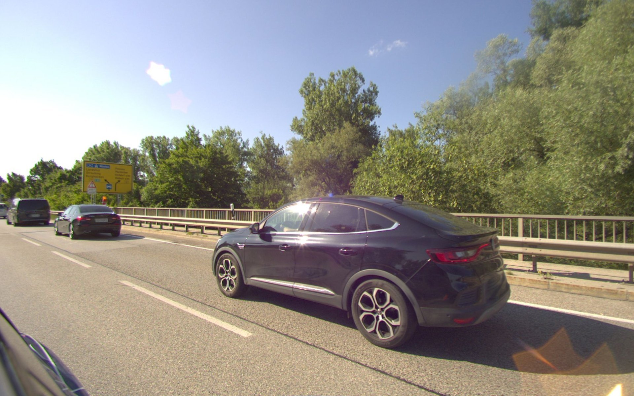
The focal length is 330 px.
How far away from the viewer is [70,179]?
175ft

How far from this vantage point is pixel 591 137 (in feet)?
28.9

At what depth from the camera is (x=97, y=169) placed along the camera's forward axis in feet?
93.9

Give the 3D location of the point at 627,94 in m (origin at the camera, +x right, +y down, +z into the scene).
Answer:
(8.20, -2.59, 8.57)

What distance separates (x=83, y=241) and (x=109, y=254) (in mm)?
4406

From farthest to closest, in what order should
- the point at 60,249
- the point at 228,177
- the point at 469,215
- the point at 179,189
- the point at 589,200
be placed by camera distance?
the point at 228,177 > the point at 179,189 > the point at 60,249 > the point at 589,200 > the point at 469,215

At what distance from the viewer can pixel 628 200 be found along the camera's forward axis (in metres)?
10.7

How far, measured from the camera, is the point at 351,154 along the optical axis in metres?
36.5

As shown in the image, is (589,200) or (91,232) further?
(91,232)

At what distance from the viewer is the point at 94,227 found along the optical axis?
13.2m

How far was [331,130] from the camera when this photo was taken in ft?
140

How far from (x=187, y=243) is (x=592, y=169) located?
12834mm

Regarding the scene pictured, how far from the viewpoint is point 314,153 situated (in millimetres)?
37697

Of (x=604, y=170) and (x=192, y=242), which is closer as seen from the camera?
(x=604, y=170)

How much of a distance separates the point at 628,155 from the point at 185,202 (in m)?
29.9

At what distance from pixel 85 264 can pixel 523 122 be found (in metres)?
16.0

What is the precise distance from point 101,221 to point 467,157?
13744 mm

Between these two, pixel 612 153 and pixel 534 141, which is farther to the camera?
pixel 534 141

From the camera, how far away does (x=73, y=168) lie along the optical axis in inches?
2140

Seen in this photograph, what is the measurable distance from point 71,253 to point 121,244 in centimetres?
228

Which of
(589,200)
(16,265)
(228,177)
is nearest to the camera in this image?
(16,265)

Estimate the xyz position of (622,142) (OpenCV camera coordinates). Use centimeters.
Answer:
(846, -145, 899)

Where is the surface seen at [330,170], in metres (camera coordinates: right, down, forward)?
(2.19, -3.07, 39.54)
